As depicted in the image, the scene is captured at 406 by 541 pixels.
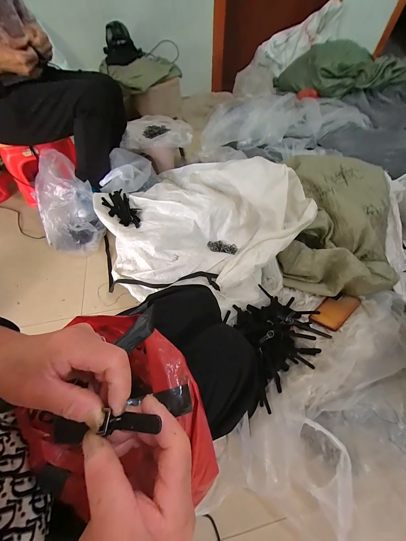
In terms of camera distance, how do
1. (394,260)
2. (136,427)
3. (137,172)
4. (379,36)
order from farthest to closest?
(379,36) → (137,172) → (394,260) → (136,427)

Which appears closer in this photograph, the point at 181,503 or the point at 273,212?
the point at 181,503

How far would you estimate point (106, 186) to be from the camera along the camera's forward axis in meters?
0.91

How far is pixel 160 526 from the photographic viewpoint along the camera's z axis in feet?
0.38

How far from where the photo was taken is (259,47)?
1569mm

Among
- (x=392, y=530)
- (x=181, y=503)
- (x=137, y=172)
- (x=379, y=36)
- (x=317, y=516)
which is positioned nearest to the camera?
(x=181, y=503)

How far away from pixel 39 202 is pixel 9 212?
1.115 ft

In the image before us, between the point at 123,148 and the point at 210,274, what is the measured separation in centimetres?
79.2

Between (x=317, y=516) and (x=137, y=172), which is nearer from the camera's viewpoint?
(x=317, y=516)

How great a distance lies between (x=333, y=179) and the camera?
30.33 inches

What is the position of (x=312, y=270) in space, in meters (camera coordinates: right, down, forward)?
(0.317, 0.000, 0.622)

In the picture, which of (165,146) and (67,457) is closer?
(67,457)

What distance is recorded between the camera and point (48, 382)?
145mm

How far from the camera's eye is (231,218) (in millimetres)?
746

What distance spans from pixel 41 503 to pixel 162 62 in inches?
72.16

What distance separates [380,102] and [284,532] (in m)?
2.01

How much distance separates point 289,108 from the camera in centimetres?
113.1

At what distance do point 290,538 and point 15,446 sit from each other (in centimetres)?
61.0

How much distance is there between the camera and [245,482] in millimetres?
480

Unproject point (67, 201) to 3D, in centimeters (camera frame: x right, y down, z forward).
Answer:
(-52.7, -26.8, 83.1)

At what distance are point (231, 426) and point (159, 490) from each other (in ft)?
0.83

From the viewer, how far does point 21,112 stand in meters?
0.80

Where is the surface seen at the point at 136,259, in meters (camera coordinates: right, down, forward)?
(-0.224, -0.037, 0.727)
